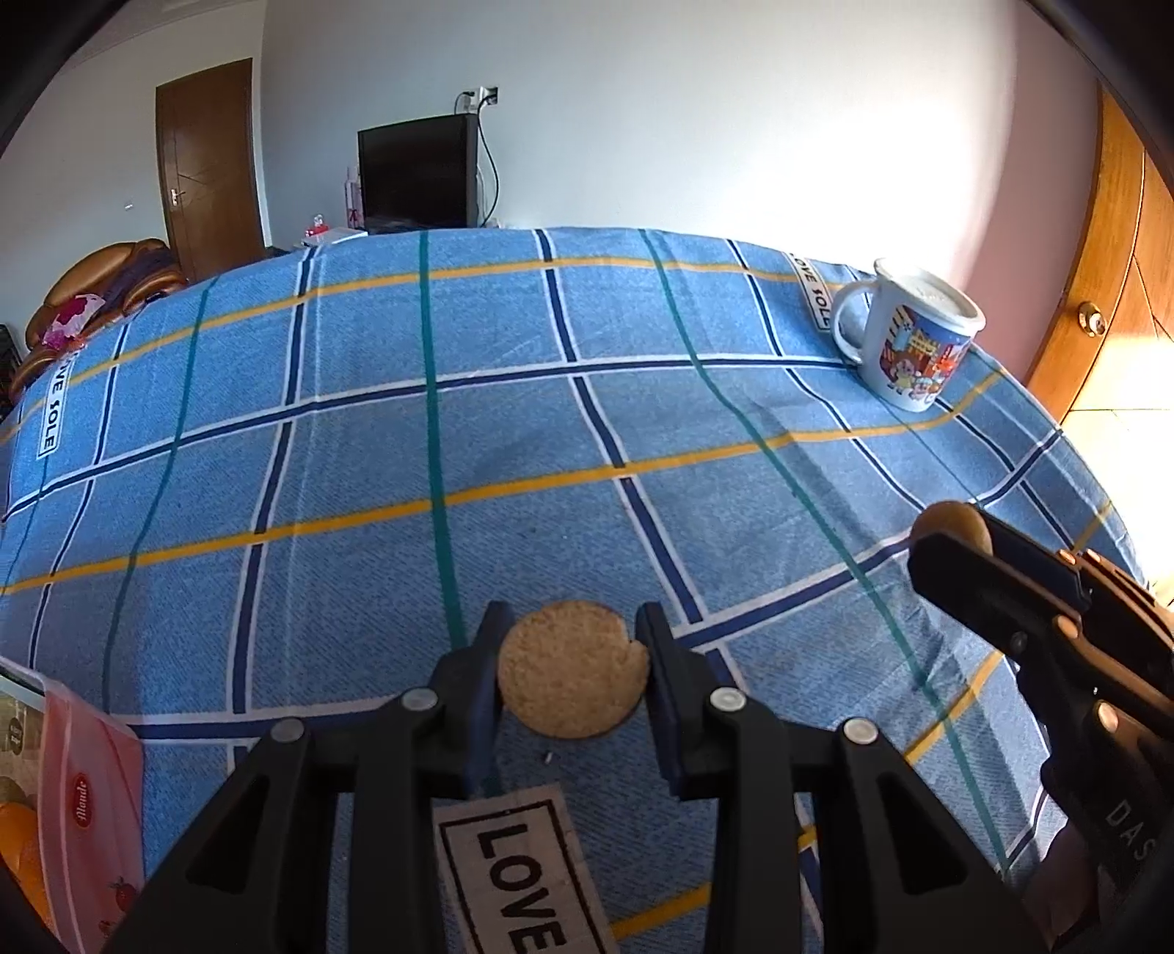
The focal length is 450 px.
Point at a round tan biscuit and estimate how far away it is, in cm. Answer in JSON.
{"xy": [569, 679], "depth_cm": 9.0}
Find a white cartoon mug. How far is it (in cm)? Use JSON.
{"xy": [910, 342], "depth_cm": 23.5}
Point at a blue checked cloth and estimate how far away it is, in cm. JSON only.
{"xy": [515, 439], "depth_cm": 20.0}
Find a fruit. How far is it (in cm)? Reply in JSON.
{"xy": [949, 521], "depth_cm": 8.7}
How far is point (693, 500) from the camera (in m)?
0.183
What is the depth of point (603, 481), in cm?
18.6
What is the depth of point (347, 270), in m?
0.222
